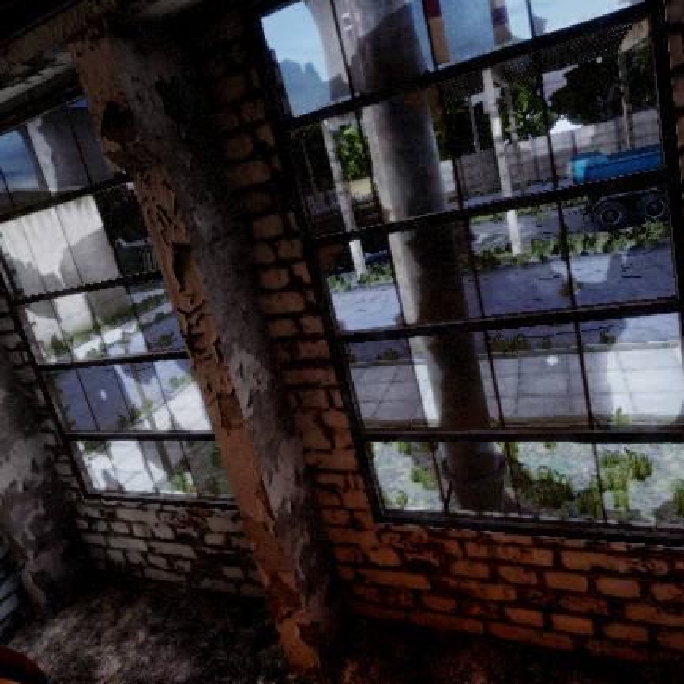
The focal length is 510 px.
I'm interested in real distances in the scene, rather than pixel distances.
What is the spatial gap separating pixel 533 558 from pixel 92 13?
19.5 feet

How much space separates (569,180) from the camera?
1591 inches

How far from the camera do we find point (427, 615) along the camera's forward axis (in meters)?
5.86

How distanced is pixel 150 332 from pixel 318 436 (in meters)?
21.9

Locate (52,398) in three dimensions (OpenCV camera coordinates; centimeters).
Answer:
(-407, 77, 690)

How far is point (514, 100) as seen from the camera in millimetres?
45511

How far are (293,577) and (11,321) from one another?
4915mm

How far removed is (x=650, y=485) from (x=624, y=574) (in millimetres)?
3651

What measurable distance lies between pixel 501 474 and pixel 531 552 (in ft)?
3.78

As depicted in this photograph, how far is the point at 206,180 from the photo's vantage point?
4336 millimetres

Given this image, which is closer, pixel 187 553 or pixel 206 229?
pixel 206 229

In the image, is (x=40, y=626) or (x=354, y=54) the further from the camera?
(x=354, y=54)

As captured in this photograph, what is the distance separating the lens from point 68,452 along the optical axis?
7.19m

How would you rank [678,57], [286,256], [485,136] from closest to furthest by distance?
[678,57] → [286,256] → [485,136]

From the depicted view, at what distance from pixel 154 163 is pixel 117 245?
53.2 metres

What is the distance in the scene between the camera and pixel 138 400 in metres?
16.2

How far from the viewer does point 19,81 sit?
4122 mm

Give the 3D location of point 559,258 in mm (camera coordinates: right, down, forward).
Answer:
(8353, -3359, 20067)

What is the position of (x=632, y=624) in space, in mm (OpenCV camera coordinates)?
(2553, 2472, 5013)

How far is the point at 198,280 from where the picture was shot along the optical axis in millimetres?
4201

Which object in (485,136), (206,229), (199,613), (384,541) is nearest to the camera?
(206,229)

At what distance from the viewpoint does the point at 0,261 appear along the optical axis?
20.6ft

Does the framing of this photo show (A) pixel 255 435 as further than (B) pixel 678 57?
Yes
